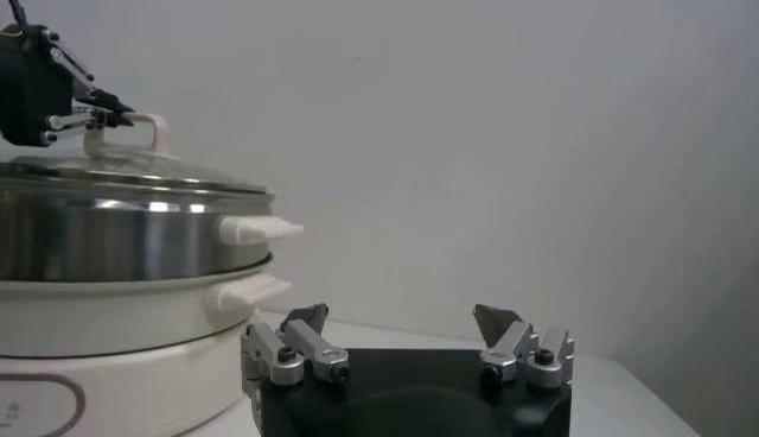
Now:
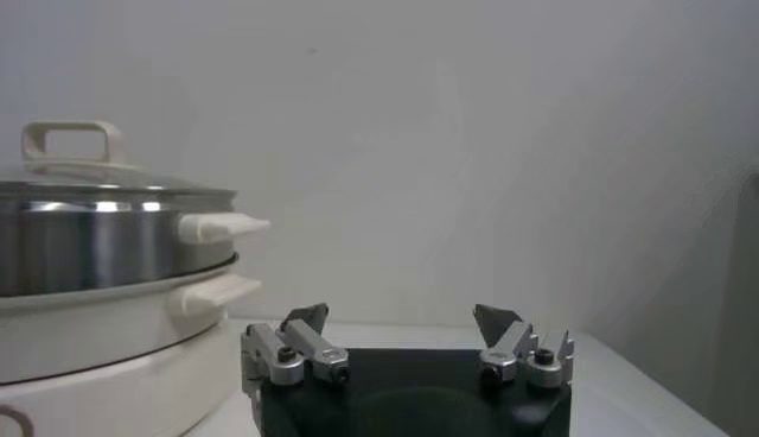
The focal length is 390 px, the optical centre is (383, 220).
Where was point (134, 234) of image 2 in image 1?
[180, 232]
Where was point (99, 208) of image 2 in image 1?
[151, 207]
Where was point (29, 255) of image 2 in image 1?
[91, 247]
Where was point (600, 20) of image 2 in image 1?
[653, 39]
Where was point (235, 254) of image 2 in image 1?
[269, 254]
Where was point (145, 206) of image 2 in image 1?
[191, 207]
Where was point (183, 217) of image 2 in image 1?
[224, 219]
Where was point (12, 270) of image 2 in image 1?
[77, 258]
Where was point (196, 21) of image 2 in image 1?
[249, 28]
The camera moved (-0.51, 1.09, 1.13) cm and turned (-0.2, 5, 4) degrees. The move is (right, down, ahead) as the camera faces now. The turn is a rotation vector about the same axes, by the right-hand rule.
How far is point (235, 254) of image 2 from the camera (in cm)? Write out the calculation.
Same point in image 1: (269, 254)
Lens distortion: small
Without the rotation = (269, 254) rotated by (0.2, -5, -4) degrees = (234, 263)
Shift in y = 263 - 254 = 9 px, too small to triangulate
Depth: about 41.0 cm
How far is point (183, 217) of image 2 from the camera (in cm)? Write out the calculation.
Same point in image 1: (224, 219)
Lens distortion: small
Without the rotation = (224, 219) rotated by (0.2, -5, -4) degrees = (183, 230)
Shift in y = 230 - 217 = 13 px
Pixels from centre = 230 - 220 = 10 px
Depth = (focal length * move down - pixels from centre * move ahead) / shift = (390 * 1.09 - 10 * 1.13) / 13 = (425.1 - 11.3) / 13 = 413.8 / 13 = 31.8 cm
